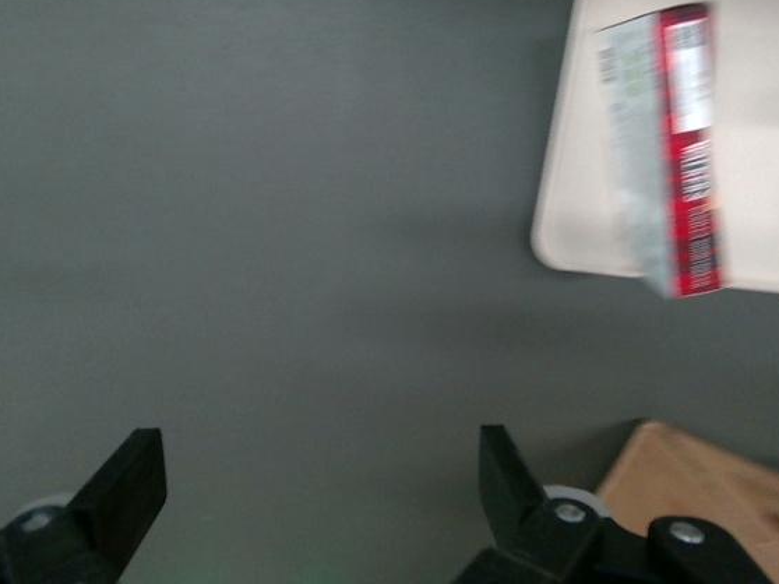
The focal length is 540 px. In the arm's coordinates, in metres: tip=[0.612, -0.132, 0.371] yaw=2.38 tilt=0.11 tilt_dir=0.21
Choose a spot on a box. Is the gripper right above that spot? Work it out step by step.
Box: pixel (670, 151)
Going straight down, the gripper lands at: (366, 212)
Gap right in the image ≈ 0.222 m
Gap up in the image ≈ 0.065 m
Image right, in the arm's axes = (cos(yaw), sin(yaw)) = (cos(2.38), sin(2.38)) = (-0.724, 0.690)
Image up, in the arm's axes = (-sin(yaw), cos(yaw)) = (-0.690, -0.724)
Move = gap right · image right + gap up · image up = 0.222 · (-0.724, 0.690) + 0.065 · (-0.690, -0.724) = (-0.206, 0.106) m
Goal = tip + move = (0.612, -0.132) + (-0.206, 0.106) = (0.406, -0.026) m
Length of the move = √((-0.206)² + 0.106²) = 0.232 m
Lined up (within 0.02 m)? 0.232 ≥ 0.02, so no
